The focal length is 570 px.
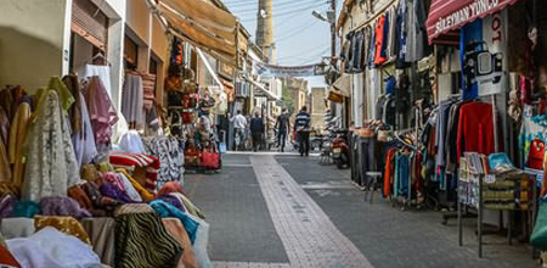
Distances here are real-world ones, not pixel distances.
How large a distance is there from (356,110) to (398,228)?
423 inches

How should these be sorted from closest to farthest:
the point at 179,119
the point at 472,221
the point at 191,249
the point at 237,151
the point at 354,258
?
the point at 191,249
the point at 354,258
the point at 472,221
the point at 179,119
the point at 237,151

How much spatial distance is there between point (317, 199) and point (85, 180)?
6076 mm

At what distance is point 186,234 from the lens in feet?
15.2

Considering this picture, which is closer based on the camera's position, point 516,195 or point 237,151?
point 516,195

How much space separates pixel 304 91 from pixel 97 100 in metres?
73.4

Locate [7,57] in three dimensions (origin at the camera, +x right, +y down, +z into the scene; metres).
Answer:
(-2.84, -0.81, 6.06)

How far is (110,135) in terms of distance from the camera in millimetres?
6974

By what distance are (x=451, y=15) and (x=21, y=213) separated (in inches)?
195

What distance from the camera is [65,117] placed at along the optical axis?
547 cm

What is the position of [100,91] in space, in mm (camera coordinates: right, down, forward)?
(-2067, -500, 6780)

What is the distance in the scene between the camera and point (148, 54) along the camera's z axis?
12.1 m

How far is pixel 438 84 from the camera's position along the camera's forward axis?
32.8ft

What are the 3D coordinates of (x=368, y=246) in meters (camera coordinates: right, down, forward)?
(1.16, 1.36, 6.94)

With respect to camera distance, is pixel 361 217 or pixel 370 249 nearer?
pixel 370 249

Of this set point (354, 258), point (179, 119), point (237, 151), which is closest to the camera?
point (354, 258)

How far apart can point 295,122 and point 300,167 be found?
5.59m

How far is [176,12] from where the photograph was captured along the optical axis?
11958 millimetres

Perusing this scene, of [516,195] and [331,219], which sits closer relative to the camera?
[516,195]

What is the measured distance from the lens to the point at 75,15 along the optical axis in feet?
24.2

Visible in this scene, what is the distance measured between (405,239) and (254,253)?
2.16 meters

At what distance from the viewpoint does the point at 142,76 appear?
10.2 metres

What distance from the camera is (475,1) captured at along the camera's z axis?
591cm
